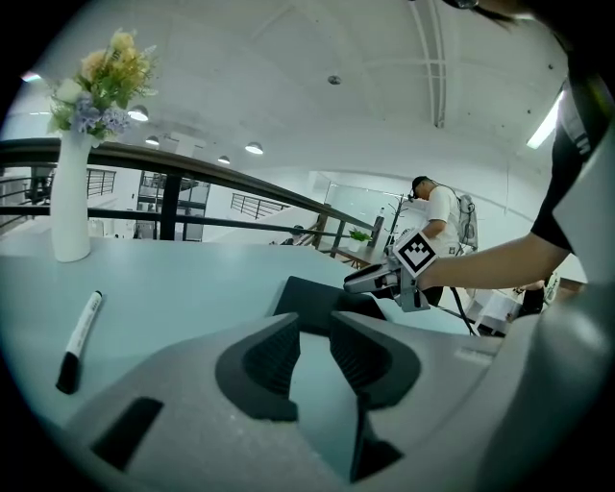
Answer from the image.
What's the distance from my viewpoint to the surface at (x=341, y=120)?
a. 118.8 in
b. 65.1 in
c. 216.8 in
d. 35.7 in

a

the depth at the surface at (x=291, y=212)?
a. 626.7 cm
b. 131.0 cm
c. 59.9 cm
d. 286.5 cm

d

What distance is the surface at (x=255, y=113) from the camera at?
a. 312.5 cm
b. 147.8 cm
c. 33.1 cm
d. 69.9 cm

a

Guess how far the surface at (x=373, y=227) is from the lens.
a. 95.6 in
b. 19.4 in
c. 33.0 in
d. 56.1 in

a

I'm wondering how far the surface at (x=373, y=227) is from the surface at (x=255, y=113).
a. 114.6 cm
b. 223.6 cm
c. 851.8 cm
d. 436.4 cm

d

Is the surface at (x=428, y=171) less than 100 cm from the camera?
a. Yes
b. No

b

